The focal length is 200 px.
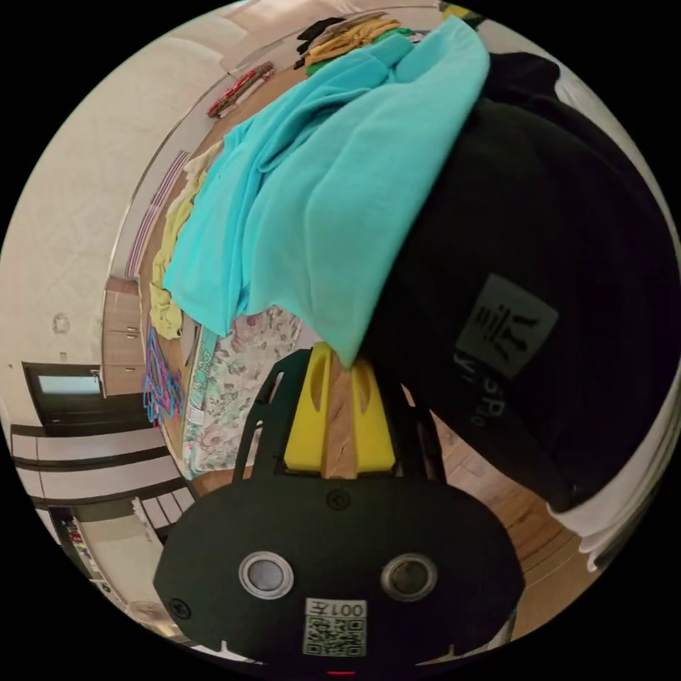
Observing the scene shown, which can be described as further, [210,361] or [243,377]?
[243,377]

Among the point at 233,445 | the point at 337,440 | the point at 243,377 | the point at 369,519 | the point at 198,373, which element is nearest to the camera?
the point at 369,519

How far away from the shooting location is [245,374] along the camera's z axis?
54.5 centimetres

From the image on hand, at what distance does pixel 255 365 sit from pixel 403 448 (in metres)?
0.57

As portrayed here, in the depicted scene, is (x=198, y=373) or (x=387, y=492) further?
(x=198, y=373)

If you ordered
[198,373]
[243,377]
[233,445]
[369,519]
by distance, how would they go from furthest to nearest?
[233,445]
[243,377]
[198,373]
[369,519]

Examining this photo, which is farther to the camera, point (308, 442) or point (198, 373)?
point (198, 373)

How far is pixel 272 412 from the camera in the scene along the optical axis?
0.250 ft

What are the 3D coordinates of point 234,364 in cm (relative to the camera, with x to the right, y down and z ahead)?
(-30.0, 5.3, 49.7)

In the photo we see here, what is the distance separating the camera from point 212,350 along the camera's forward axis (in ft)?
1.39

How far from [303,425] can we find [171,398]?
0.63 metres

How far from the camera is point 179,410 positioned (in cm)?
47.2

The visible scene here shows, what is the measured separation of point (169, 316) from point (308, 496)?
2.264 feet

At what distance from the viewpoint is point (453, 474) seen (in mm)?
785

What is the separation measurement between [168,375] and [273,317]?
387mm

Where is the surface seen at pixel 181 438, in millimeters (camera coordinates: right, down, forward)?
(-548, 315, 496)

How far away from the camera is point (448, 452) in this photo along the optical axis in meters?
0.80

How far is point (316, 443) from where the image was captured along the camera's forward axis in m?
0.07

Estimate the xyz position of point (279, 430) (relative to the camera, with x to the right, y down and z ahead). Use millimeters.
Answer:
(-25, 32, 70)

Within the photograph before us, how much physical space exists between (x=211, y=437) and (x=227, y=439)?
0.08 meters

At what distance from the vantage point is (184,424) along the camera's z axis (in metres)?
0.48

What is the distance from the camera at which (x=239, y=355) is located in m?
0.50

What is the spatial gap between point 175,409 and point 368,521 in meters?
0.67
